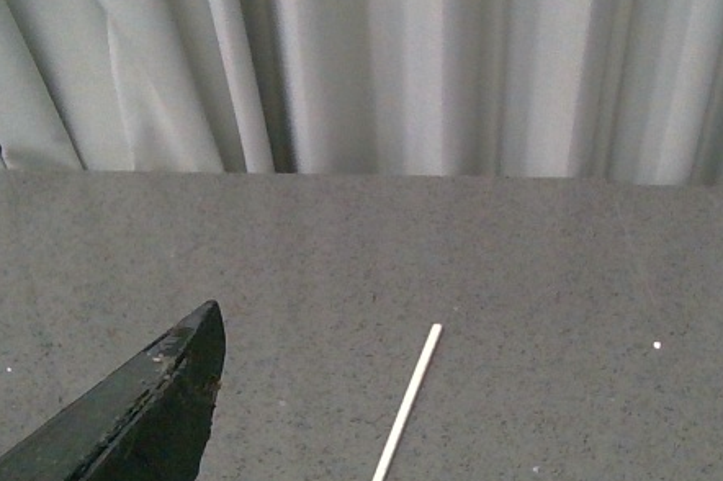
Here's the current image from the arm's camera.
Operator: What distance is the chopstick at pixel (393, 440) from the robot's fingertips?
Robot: about 34.1 centimetres
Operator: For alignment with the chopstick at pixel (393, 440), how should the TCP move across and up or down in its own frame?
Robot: left: 3.1 centimetres, down: 28.0 centimetres
